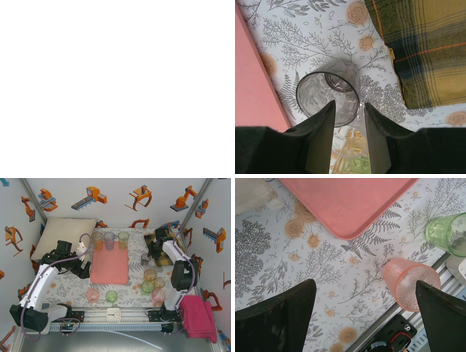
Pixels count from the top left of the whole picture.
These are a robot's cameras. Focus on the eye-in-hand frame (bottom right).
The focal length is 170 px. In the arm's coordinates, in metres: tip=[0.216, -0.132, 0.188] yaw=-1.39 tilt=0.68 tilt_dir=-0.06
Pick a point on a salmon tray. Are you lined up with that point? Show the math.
Salmon tray: pixel (352, 187)
Where the gripper would land if it went straight down: (347, 251)
Gap right in the image ≈ 0.010 m
Gap up in the image ≈ 0.113 m
Image right, in the arm's axes = (cos(yaw), sin(yaw)) = (cos(-1.39), sin(-1.39)) = (0.180, -0.984)
Image up, in the arm's axes = (-sin(yaw), cos(yaw)) = (0.984, 0.180)
Move = gap right × image right + gap up × image up = 0.010 × (0.180, -0.984) + 0.113 × (0.984, 0.180) = (0.113, 0.011) m
New position = tip + move = (0.216, -0.132) + (0.113, 0.011) = (0.329, -0.121) m
Distance to move = √(0.113² + 0.011²) = 0.114 m
Lined up (within 0.02 m)? 0.114 ≥ 0.02, so no
